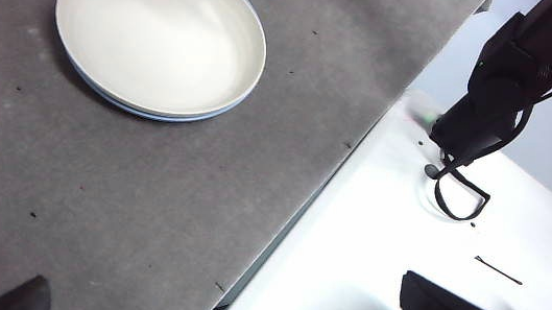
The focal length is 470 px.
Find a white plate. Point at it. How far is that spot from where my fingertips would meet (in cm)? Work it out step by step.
Where the fingertips would meet: at (230, 286), depth ≈ 12.3 cm
White plate: at (169, 47), depth ≈ 48.9 cm
Forward = object depth - fingertip depth = 48.9 - 12.3 = 36.6 cm
Right of the fingertips ≈ -6.0 cm
Down from the fingertips ≈ -15.9 cm
Distance = sqrt(forward^2 + right^2 + down^2) = sqrt(36.6^2 + (-6.0)^2 + (-15.9)^2) = 40.4 cm
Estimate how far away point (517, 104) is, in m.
0.440
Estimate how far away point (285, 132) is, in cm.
49.6
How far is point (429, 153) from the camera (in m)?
0.537
